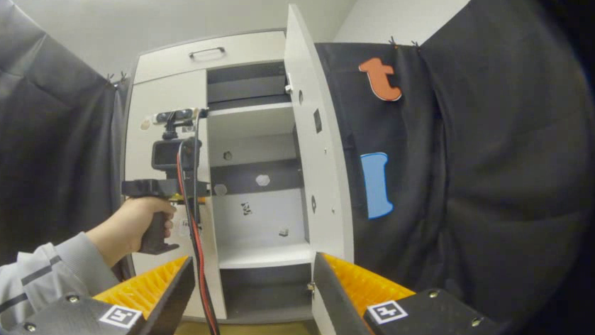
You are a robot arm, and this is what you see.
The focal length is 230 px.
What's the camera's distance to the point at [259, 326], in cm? 45.3
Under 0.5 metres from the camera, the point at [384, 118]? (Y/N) N.
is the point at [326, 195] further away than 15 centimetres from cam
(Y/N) Y.
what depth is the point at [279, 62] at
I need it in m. 0.556
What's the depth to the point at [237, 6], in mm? 1374
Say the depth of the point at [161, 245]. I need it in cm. 25.5
